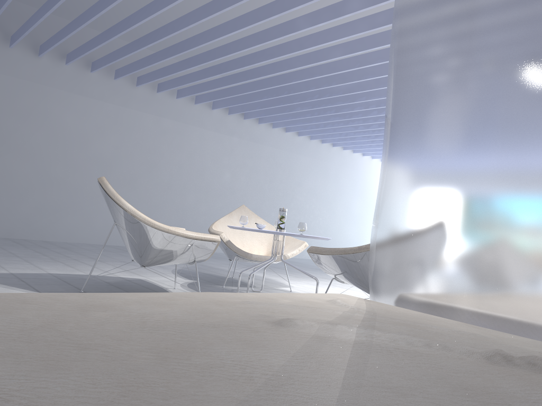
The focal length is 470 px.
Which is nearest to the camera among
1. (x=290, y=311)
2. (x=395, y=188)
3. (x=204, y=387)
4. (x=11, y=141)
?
(x=204, y=387)

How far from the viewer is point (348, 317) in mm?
875

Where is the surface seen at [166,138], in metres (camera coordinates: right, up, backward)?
(-1.68, 1.05, -7.58)

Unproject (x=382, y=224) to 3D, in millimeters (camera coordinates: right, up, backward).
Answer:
(340, -65, -1431)

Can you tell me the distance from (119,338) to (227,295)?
440mm

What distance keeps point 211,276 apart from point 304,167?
5.29m

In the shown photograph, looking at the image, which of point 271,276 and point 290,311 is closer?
point 290,311

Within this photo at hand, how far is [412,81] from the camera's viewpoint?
1.44 metres

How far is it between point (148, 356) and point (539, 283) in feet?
3.21

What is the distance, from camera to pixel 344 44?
4981mm

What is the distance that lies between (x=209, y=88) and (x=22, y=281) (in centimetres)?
444

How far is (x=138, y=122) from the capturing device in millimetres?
7262

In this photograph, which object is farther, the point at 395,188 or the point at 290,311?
the point at 395,188

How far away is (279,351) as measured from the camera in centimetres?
60

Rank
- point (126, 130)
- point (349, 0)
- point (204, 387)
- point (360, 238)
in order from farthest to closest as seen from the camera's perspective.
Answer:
point (360, 238), point (126, 130), point (349, 0), point (204, 387)

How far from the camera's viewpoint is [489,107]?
48.8 inches

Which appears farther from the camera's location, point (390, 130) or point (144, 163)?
point (144, 163)

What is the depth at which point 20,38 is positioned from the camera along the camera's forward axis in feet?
18.6

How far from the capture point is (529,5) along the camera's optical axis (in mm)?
1205

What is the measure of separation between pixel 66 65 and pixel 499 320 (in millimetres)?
6727

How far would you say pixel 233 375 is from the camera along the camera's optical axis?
19.6 inches

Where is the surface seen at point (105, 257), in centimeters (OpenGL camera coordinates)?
(-185, -61, -524)

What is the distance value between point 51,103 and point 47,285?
413cm
